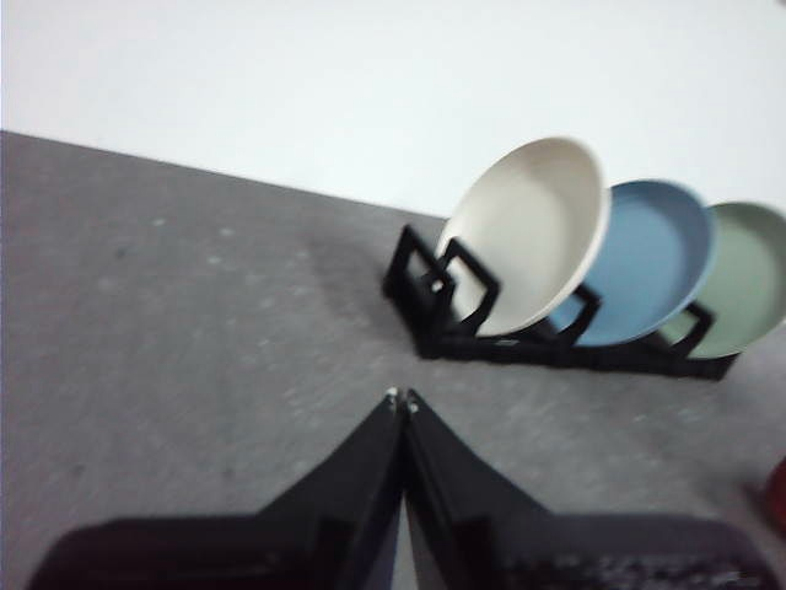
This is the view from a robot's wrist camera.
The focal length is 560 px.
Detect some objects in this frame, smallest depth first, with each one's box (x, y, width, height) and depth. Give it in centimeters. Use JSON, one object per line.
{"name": "black dish rack", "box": [383, 225, 354, 156], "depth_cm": 52.1}
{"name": "white plate", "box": [437, 138, 173, 198], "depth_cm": 54.9}
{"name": "blue plate", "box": [549, 181, 166, 166], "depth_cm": 56.7}
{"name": "green plate", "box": [661, 203, 125, 155], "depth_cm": 62.6}

